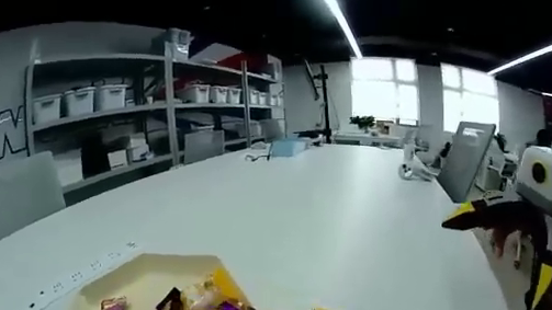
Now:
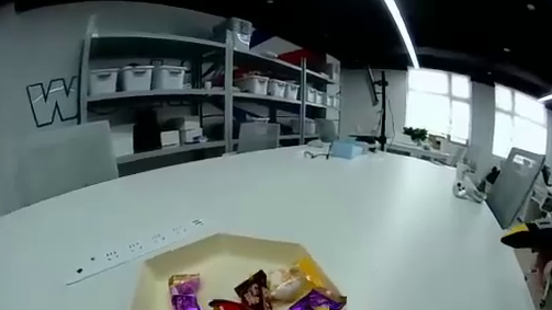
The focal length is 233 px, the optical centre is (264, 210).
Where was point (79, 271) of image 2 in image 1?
[31, 305]
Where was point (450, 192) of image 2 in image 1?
[396, 175]
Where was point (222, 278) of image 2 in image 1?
[146, 298]
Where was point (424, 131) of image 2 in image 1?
[371, 119]
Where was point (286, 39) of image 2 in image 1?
[226, 44]
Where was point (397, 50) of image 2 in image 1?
[339, 43]
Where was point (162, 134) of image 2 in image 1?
[110, 155]
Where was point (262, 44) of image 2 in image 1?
[202, 52]
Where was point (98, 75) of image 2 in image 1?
[41, 102]
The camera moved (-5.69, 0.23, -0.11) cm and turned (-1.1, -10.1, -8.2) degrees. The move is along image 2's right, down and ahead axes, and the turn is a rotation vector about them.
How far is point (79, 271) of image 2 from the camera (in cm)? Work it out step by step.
Same point in image 1: (31, 305)
Lens distortion: too large to triangulate
Estimated depth ≈ 24.8 cm
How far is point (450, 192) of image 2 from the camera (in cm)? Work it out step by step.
Same point in image 1: (396, 175)
Lens distortion: too large to triangulate
Estimated depth ≈ 64.0 cm
